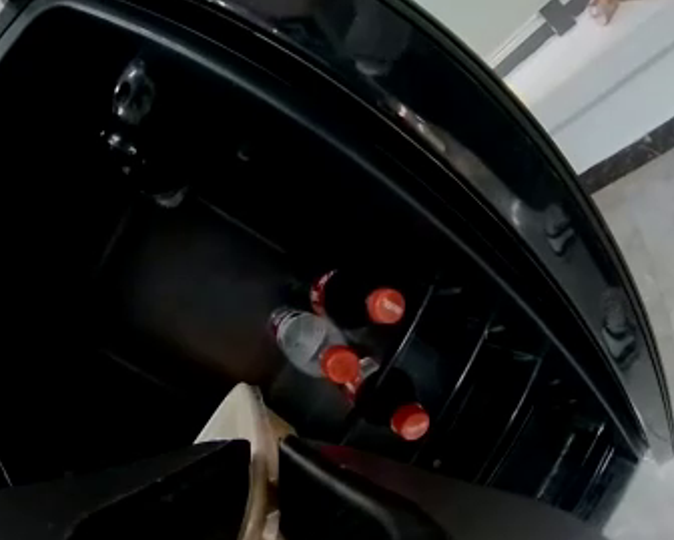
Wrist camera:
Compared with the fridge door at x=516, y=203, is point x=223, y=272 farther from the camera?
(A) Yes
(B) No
(A) Yes
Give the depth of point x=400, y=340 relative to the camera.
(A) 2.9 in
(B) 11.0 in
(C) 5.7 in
(B) 11.0 in
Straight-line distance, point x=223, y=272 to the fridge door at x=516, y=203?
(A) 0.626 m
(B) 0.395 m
(B) 0.395 m
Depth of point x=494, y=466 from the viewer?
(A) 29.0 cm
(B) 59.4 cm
(A) 29.0 cm
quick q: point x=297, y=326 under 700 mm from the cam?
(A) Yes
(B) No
(A) Yes
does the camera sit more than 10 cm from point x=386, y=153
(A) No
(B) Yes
(B) Yes
